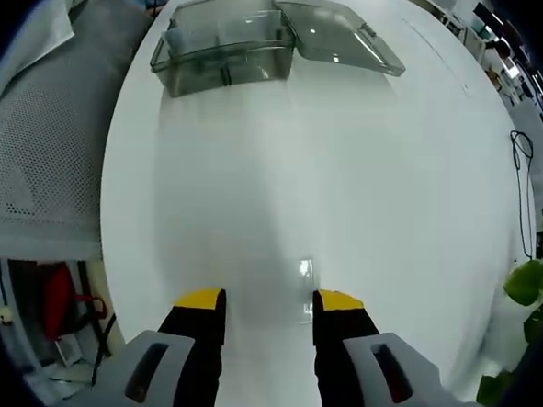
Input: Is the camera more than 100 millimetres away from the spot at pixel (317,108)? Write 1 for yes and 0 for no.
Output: 1
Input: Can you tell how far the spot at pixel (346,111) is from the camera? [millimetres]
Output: 146 millimetres
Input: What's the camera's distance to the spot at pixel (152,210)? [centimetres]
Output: 12.6 centimetres
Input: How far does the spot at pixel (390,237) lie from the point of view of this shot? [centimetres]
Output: 12.7 centimetres
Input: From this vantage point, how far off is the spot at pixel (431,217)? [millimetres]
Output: 130 millimetres
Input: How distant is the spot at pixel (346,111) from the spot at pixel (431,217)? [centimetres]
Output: 12.1 centimetres
